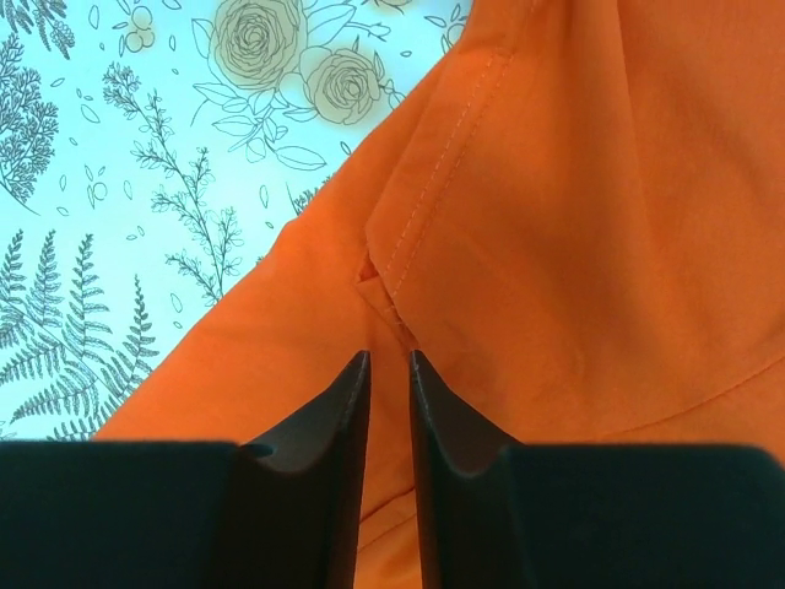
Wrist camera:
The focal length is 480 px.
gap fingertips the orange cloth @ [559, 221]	70 millimetres
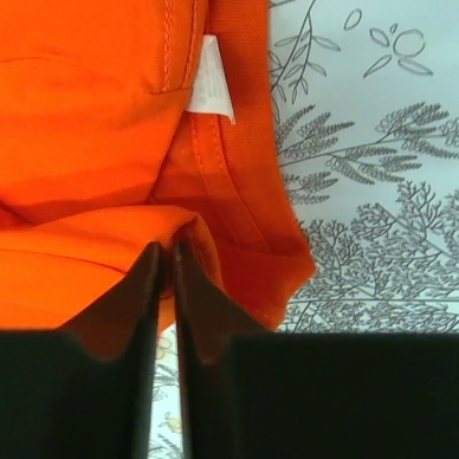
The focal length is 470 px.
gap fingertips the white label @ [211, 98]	51 millimetres
